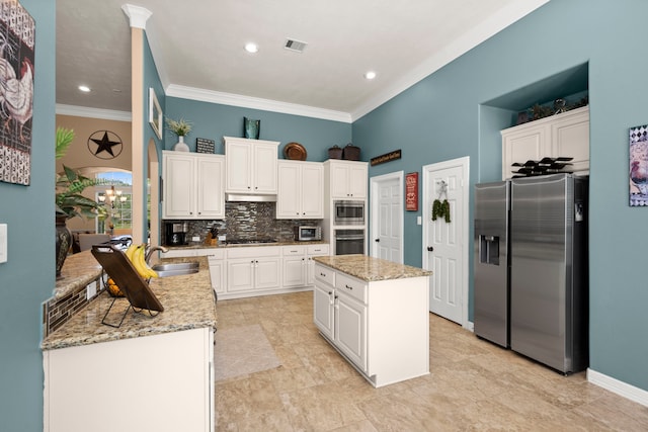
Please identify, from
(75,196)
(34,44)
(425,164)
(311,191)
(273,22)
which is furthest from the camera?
(311,191)

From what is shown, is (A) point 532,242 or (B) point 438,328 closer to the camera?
(A) point 532,242

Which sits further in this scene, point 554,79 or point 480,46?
point 480,46

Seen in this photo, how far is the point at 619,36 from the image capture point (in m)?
2.18

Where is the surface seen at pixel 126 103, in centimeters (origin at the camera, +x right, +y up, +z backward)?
(-352, 200, -522)

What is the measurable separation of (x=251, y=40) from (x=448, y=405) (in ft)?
13.4

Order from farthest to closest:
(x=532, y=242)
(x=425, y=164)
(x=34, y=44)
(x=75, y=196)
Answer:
(x=425, y=164) → (x=532, y=242) → (x=75, y=196) → (x=34, y=44)

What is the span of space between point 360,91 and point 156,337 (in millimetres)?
4710

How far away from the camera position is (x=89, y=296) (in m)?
1.62

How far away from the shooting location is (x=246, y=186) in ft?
15.9

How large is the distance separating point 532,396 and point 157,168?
4789 mm

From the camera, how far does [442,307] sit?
3.79m

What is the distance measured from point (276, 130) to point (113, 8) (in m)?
2.88

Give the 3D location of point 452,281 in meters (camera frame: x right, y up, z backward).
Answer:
(1.58, -0.81, -3.63)

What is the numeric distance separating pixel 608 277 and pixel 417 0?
9.48ft

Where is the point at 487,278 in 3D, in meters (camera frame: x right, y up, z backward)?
(1.68, -0.65, -3.02)

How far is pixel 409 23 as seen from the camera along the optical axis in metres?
3.17

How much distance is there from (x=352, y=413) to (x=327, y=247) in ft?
11.0

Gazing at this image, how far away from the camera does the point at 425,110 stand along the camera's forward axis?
4.05 metres

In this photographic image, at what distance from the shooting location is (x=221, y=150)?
509 centimetres

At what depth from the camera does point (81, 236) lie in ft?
17.0

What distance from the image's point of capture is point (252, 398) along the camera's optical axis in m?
2.13

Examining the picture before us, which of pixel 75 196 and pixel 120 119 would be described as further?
pixel 120 119
